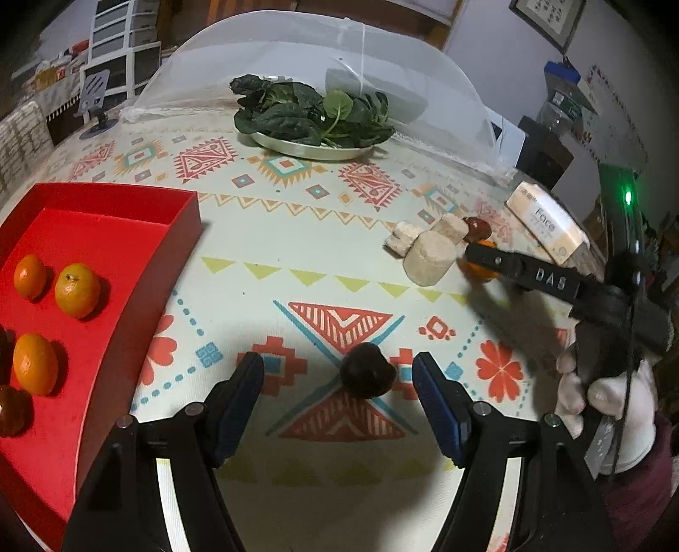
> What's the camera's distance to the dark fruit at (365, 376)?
11.7 centimeters.
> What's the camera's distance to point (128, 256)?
13.7 centimeters.
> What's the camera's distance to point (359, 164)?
28.4 centimeters.
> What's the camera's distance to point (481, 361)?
16.3 centimeters.
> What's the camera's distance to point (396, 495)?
10.0 centimeters.
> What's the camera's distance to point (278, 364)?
13.0 centimeters.
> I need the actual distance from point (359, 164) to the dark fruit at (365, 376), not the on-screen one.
25.0 centimeters.
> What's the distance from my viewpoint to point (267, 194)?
20.9 centimeters.
